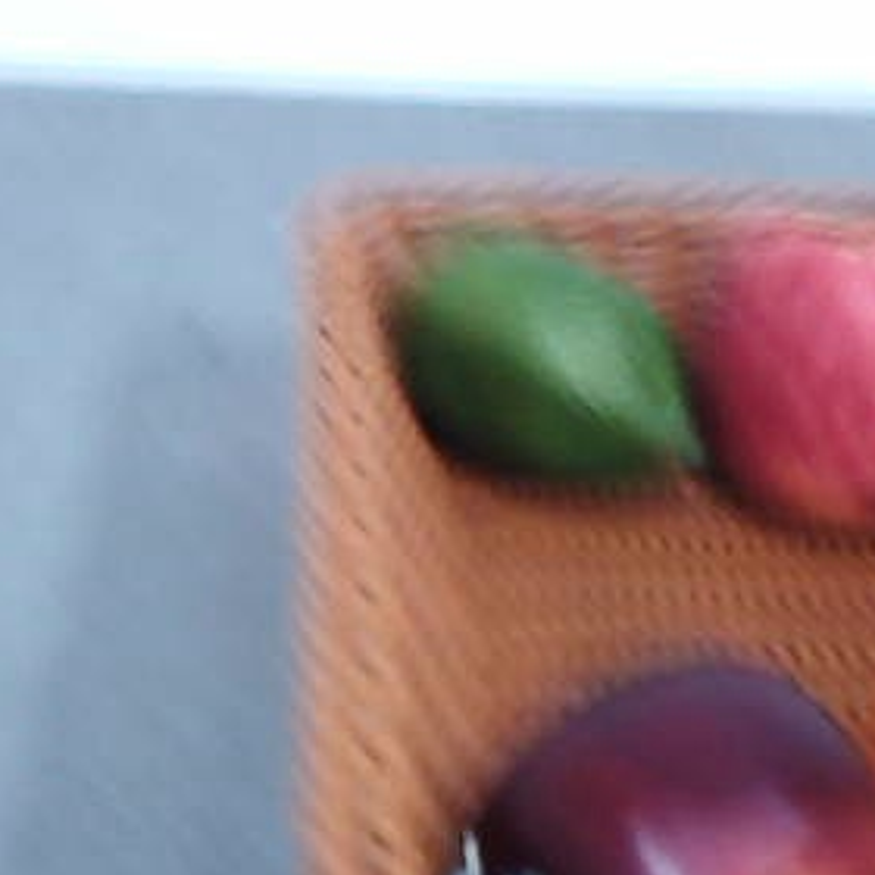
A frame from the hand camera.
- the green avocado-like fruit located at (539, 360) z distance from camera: 34 centimetres
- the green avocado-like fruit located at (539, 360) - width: 7 centimetres
